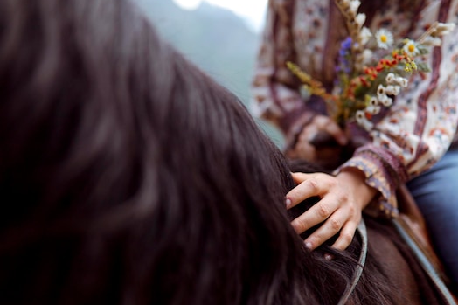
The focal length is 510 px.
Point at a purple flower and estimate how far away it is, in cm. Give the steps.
Location: (344, 56)
Edge pixels: (343, 72), (347, 37)
Size in the image = sqrt((347 - 343)^2 + (72 - 37)^2) = 35 px
True size ≈ 6.3 cm
Distance from the camera = focal length * true size / size in the image = 510 * 6.3 / 35 = 91.8 cm
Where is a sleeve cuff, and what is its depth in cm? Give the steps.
Location: (379, 177)
Edge pixels: (365, 146), (396, 216)
Size in the image = sqrt((396 - 365)^2 + (216 - 146)^2) = 77 px
True size ≈ 12.4 cm
Distance from the camera = focal length * true size / size in the image = 510 * 12.4 / 77 = 82.1 cm
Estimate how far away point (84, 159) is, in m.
0.46
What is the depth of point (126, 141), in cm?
46.9
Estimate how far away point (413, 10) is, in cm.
95.9
